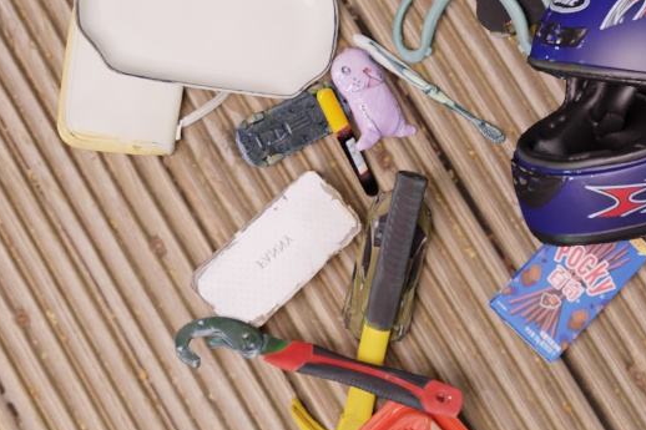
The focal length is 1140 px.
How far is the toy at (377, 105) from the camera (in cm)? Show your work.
Opposite edges: (349, 46), (386, 138)
Physical size parallel to the image plane ≈ 10.0 cm
Size in the image = sqrt((386 - 349)^2 + (138 - 46)^2) = 99 px
Distance from the camera = focal length * physical size / size in the image = 1140 * 10.0 / 99 = 115.2 cm
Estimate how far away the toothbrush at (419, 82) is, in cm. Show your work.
Opposite edges: (353, 35), (503, 141)
Physical size parallel to the image plane ≈ 19.0 cm
Size in the image = sqrt((503 - 353)^2 + (141 - 35)^2) = 184 px
Distance from the camera = focal length * physical size / size in the image = 1140 * 19.0 / 184 = 117.7 cm
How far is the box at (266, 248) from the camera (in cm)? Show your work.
Opposite edges: (213, 311), (341, 196)
Physical size parallel to the image plane ≈ 17.1 cm
Size in the image = sqrt((341 - 213)^2 + (311 - 196)^2) = 172 px
Distance from the camera = focal length * physical size / size in the image = 1140 * 17.1 / 172 = 113.3 cm
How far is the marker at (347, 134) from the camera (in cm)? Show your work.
Opposite edges: (321, 86), (372, 196)
Physical size parallel to the image plane ≈ 12.2 cm
Size in the image = sqrt((372 - 321)^2 + (196 - 86)^2) = 121 px
Distance from the camera = focal length * physical size / size in the image = 1140 * 12.2 / 121 = 114.9 cm
